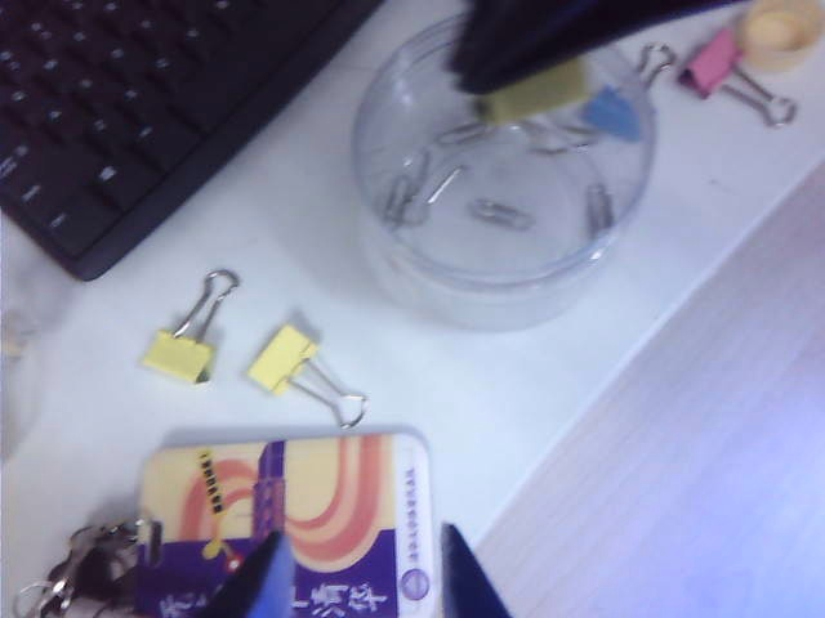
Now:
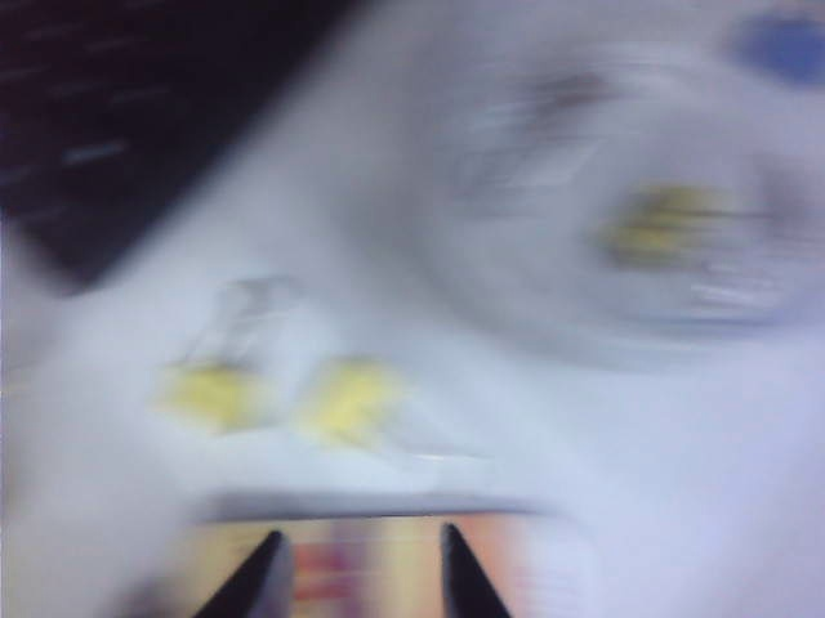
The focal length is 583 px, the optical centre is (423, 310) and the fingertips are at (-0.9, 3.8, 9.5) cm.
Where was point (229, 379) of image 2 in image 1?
[199, 344]
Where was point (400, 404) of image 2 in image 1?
[317, 358]
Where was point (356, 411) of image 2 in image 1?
[285, 364]
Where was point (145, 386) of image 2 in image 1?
[135, 351]
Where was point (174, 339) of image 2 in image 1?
[164, 313]
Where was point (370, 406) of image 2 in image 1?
[296, 360]
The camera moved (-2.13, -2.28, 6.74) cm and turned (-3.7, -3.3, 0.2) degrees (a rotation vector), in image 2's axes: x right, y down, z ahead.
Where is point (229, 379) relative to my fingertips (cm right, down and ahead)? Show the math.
Same point in image 1: (199, 344)
Lens distortion: small
With the camera's turn undone = (199, 344) rotated by (3.7, 3.3, -0.2) degrees = (237, 307)
Disparity in y = 307 - 379 = -72 px
Pixels from centre = 307 - 310 = -3 px
Depth = (focal length × move down - pixels from centre × move ahead) / disparity = (583 × (-2.28) - (-3) × 6.74) / (-72) = (-1329.24 - (-20.22)) / (-72) = -1309.02 / (-72) = 18.2 cm
Right of the camera = (x - centre x) × depth / focal length = (229 - 423) × 18.2 / 583 = -6.1 cm
Down from the camera = (y - centre y) × depth / focal length = (379 - 310) × 18.2 / 583 = 2.2 cm
Offset = (right, down, depth) - fingertips = (-6.1, 2.2, 18.2) - (-0.9, 3.8, 9.5) = (-5.2, -1.6, 8.7) cm
Is that point where the fingertips would close? no
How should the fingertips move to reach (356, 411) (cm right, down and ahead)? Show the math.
Same point in image 1: (285, 364)
Lens distortion: small
With the camera's turn undone = (285, 364) rotated by (3.7, 3.3, -0.2) degrees = (321, 326)
Disparity in y = 326 - 411 = -85 px
Pixels from centre = 326 - 310 = 16 px
Depth = (focal length × move down - pixels from centre × move ahead) / disparity = (583 × (-2.28) - 16 × 6.74) / (-85) = (-1329.24 - 107.84) / (-85) = -1437.08 / (-85) = 16.9 cm
Right of the camera = (x - centre x) × depth / focal length = (356 - 423) × 16.9 / 583 = -1.9 cm
Down from the camera = (y - centre y) × depth / focal length = (411 - 310) × 16.9 / 583 = 2.9 cm
Offset = (right, down, depth) - fingertips = (-1.9, 2.9, 16.9) - (-0.9, 3.8, 9.5) = (-1.0, -0.9, 7.4) cm
Is that point where the fingertips would close? no
